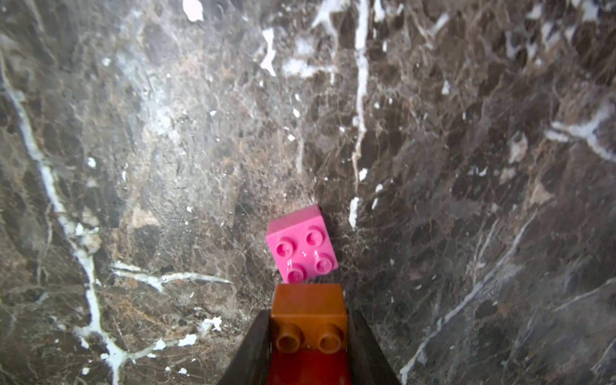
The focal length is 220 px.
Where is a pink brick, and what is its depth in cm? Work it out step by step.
Pixel: (301, 248)
Endpoints: (272, 256), (329, 236)
Apparent span = √((329 − 272)² + (256 − 236)²) = 60 px
Physical span ≈ 3.1 cm
Depth = focal length × physical span ÷ apparent span = 220 × 3.1 ÷ 60 = 11.4 cm
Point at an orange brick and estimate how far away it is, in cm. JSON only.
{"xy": [308, 312], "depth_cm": 8.7}
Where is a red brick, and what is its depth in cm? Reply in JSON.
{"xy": [308, 369], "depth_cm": 8.3}
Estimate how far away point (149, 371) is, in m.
0.16
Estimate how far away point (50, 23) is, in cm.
9.8
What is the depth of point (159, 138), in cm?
11.4
